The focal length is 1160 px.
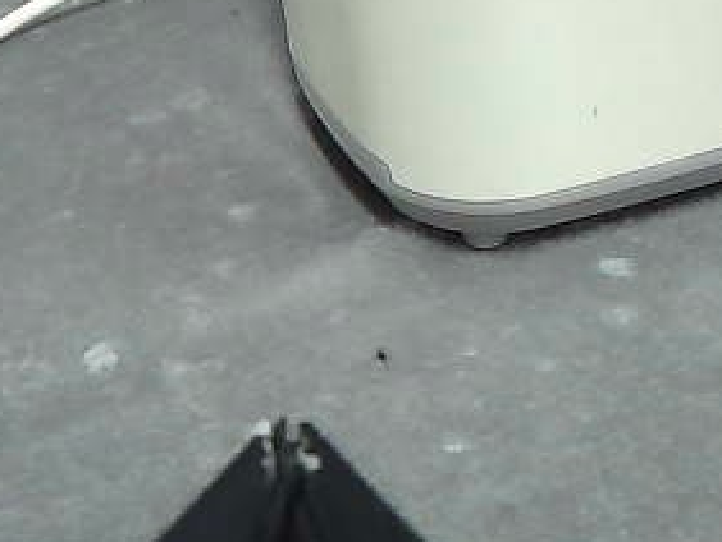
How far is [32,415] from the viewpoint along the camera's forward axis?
30.9cm

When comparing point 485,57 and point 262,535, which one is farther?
point 485,57

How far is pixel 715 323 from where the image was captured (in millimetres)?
309

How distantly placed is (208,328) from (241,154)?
9.3 cm

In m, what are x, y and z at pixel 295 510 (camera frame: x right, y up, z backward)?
(-0.006, -0.023, -0.110)

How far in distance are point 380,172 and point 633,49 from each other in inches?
3.10

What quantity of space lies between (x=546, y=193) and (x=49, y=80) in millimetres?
237

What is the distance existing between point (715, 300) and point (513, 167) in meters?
0.064

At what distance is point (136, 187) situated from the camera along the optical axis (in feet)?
1.288

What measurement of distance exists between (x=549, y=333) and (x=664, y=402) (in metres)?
0.037

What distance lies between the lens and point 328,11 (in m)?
0.327

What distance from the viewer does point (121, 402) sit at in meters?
0.309

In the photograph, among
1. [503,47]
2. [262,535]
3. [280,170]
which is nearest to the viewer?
[262,535]

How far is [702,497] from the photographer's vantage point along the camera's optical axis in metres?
0.266

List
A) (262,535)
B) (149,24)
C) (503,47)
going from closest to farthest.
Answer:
1. (262,535)
2. (503,47)
3. (149,24)

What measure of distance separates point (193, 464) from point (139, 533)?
2.3 centimetres

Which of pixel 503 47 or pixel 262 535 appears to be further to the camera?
pixel 503 47

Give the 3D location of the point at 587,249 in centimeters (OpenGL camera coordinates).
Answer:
(6.5, 0.6, -33.9)

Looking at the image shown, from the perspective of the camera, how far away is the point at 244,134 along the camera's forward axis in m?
0.414

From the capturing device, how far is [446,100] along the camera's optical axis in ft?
0.997

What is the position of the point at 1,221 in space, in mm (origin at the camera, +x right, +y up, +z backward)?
(-122, 17, -386)

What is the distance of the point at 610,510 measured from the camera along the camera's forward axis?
10.42 inches

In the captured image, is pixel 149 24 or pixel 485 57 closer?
pixel 485 57
